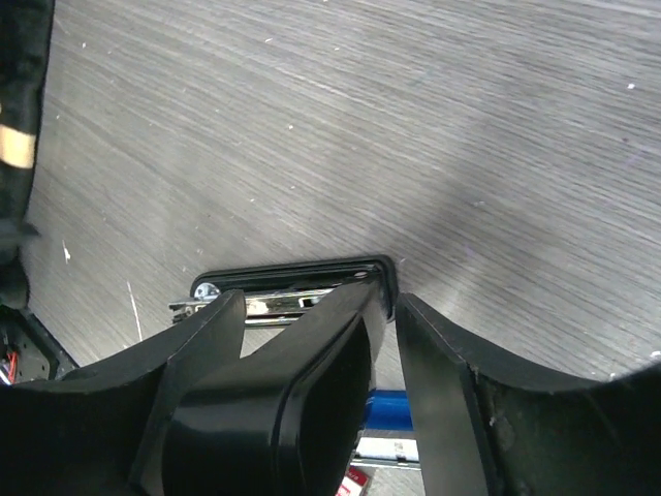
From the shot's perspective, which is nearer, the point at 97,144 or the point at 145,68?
the point at 145,68

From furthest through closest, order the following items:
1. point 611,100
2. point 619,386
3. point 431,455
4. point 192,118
1. point 192,118
2. point 611,100
3. point 431,455
4. point 619,386

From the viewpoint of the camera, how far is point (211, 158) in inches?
10.90

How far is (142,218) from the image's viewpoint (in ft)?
1.059

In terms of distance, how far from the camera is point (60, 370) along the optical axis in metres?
0.419

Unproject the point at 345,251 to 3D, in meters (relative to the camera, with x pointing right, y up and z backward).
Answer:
(0.012, 0.001, -0.232)

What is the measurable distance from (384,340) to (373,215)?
2.75 inches

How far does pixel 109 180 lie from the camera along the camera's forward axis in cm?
33.9

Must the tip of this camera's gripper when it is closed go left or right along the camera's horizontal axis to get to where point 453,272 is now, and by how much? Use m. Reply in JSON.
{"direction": "right", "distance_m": 0.066}

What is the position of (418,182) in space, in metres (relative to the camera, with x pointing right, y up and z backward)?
(0.048, 0.036, -0.206)

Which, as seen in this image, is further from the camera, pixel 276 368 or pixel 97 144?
pixel 97 144

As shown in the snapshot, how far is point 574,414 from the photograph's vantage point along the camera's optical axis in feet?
0.156

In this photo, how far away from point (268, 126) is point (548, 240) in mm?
168

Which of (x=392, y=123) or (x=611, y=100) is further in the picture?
(x=392, y=123)

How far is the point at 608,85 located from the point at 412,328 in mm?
131

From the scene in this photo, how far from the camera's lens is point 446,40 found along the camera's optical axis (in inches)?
7.48

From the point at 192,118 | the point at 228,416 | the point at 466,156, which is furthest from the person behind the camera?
the point at 192,118

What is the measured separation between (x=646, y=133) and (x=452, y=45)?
89mm

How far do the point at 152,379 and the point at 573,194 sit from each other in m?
0.176

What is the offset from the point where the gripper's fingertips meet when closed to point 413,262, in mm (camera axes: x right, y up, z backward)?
(48, 12, -63)

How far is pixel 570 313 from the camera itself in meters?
0.178

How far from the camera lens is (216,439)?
0.061 meters

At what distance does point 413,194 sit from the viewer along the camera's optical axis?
0.208 meters

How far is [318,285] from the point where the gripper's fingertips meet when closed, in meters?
0.083

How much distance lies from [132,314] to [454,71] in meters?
0.307

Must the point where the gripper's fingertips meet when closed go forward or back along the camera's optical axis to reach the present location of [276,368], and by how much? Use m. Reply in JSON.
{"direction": "back", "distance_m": 0.076}

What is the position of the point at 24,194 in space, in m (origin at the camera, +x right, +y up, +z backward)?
(-0.303, 0.058, -0.405)
